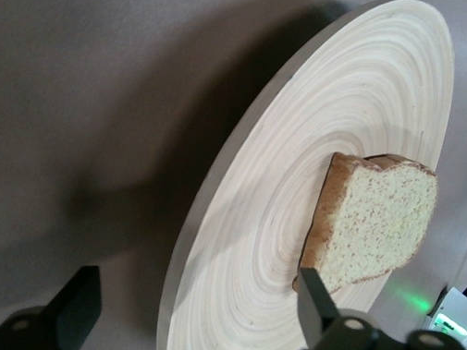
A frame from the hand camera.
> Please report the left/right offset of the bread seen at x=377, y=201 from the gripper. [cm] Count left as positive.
-13.4
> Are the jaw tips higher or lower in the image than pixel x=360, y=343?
higher
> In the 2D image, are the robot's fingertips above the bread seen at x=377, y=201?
no
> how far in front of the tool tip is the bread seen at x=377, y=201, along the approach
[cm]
12.1
